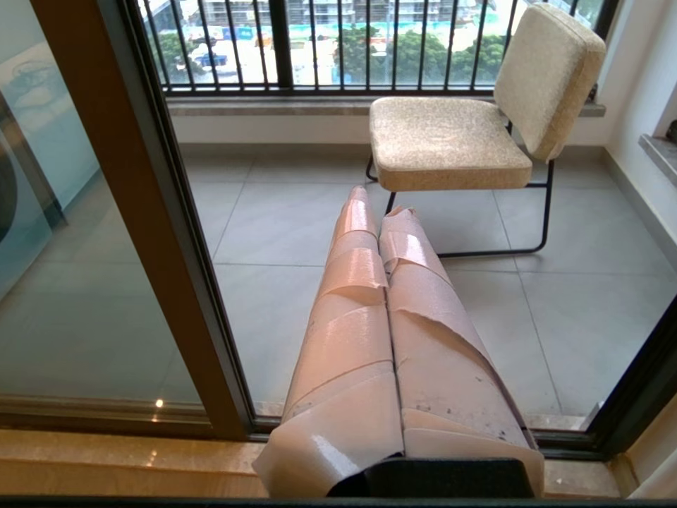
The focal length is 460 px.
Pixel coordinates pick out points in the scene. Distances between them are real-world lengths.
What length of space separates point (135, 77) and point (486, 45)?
6.333 ft

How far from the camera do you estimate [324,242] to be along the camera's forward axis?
1914 mm

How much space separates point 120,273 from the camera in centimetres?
82.7

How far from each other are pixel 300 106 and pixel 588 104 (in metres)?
1.348

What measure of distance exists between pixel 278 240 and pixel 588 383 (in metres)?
1.260

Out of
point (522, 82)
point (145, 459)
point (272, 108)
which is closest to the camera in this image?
point (145, 459)

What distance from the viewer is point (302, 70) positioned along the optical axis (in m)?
2.301

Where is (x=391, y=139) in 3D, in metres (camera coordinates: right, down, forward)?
(0.197, -0.431, 1.731)

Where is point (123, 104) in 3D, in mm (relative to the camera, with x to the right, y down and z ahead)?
(-282, -197, 598)

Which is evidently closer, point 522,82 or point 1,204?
point 1,204

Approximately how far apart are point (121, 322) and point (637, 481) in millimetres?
1166

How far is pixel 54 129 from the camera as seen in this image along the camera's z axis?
0.633 meters

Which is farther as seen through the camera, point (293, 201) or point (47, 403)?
point (293, 201)

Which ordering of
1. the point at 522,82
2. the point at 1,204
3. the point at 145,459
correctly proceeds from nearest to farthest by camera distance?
the point at 1,204, the point at 145,459, the point at 522,82

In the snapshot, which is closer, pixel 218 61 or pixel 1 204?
pixel 1 204

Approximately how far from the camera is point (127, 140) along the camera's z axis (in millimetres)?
633

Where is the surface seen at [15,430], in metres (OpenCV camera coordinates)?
(-0.889, 0.484, 1.231)

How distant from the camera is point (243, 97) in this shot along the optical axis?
2361 millimetres

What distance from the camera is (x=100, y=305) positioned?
0.894 meters

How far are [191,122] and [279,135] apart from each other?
46.3cm

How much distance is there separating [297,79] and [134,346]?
1.746 m

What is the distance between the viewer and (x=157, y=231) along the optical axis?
74.3cm

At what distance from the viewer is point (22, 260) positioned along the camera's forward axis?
820mm
